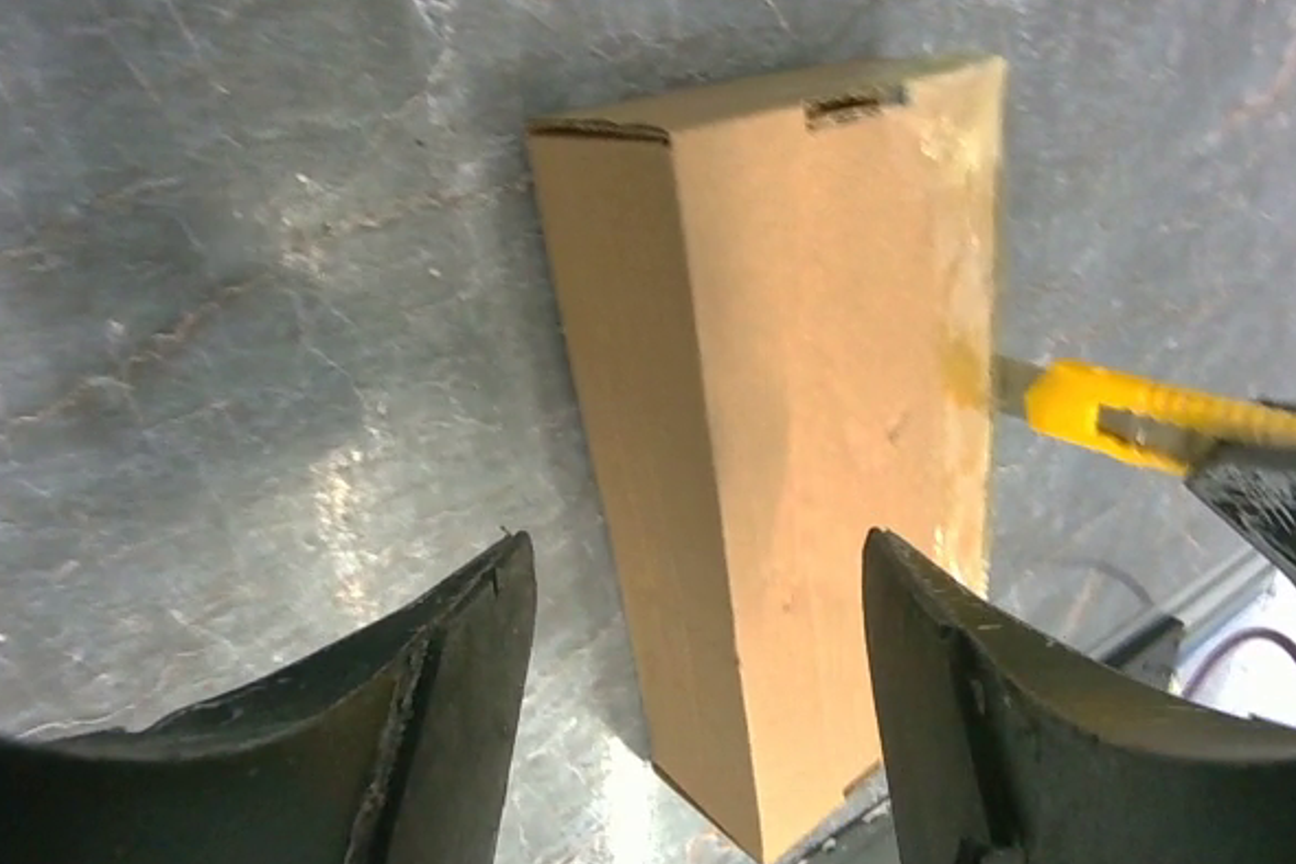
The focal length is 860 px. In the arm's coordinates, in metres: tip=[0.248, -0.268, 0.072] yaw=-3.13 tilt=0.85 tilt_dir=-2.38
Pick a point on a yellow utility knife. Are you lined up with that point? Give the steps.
Yellow utility knife: pixel (1141, 422)
Going straight down, the gripper lands at: (515, 462)
Offset right in the image ≈ 0.114 m
Offset up in the image ≈ 0.007 m
Image right, in the arm's axes = (cos(yaw), sin(yaw)) = (cos(-3.13), sin(-3.13)) = (-1.000, -0.012)
Image up, in the arm's axes = (-sin(yaw), cos(yaw)) = (0.012, -1.000)
Move = offset right × image right + offset up × image up = 0.114 × (-1.000, -0.012) + 0.007 × (0.012, -1.000) = (-0.114, -0.008) m
Goal = tip + move = (0.248, -0.268) + (-0.114, -0.008) = (0.134, -0.276) m
Length of the move = √((-0.114)² + (-0.008)²) = 0.114 m
Lined up (within 0.02 m)? 0.114 ≥ 0.02, so no
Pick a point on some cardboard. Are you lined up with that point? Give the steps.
Cardboard: pixel (770, 242)
Going straight down, the gripper lands at: (515, 462)
Offset right in the image ≈ 0.028 m
Offset up in the image ≈ 0.051 m
Image right, in the arm's axes = (cos(yaw), sin(yaw)) = (cos(-3.13), sin(-3.13)) = (-1.000, -0.012)
Image up, in the arm's axes = (-sin(yaw), cos(yaw)) = (0.012, -1.000)
Move = offset right × image right + offset up × image up = 0.028 × (-1.000, -0.012) + 0.051 × (0.012, -1.000) = (-0.027, -0.051) m
Goal = tip + move = (0.248, -0.268) + (-0.027, -0.051) = (0.221, -0.319) m
Length of the move = √((-0.027)² + (-0.051)²) = 0.058 m
Lined up (within 0.02 m)? 0.058 ≥ 0.02, so no
